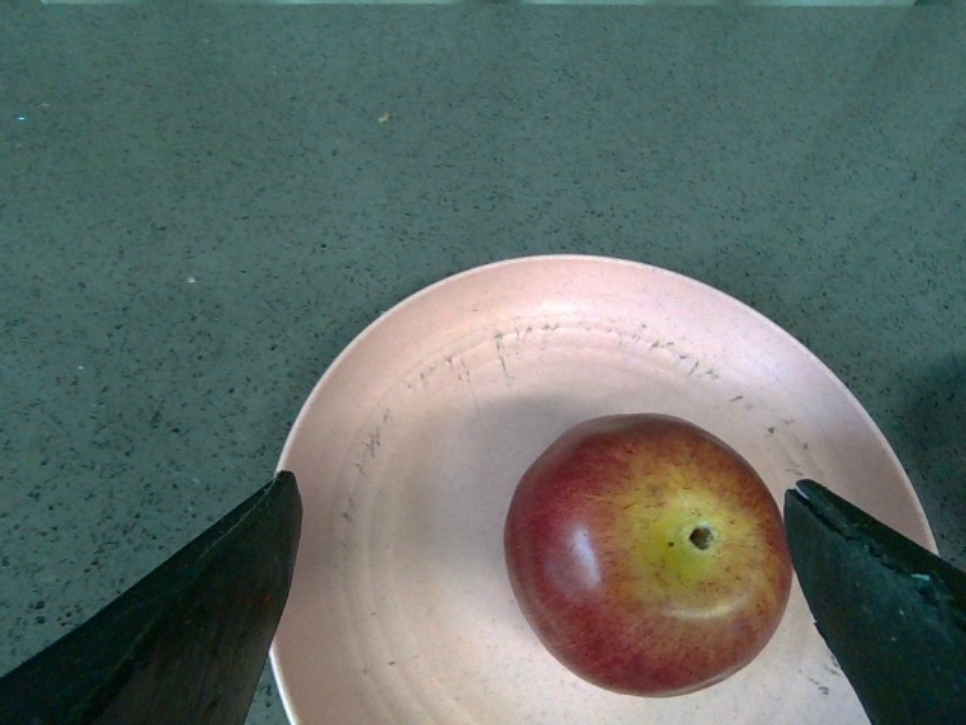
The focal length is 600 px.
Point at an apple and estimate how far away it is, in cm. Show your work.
Pixel: (649, 555)
Endpoints: (616, 417), (677, 694)
Apparent span = √((677 − 616)² + (694 − 417)²) = 284 px
Real span ≈ 7.1 cm
Depth = focal length × real span ÷ apparent span = 600 × 7.1 ÷ 284 = 15.0 cm
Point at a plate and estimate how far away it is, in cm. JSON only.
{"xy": [409, 500], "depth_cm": 21.8}
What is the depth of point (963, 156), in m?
0.38
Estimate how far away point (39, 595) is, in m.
0.19
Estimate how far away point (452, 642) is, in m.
0.19
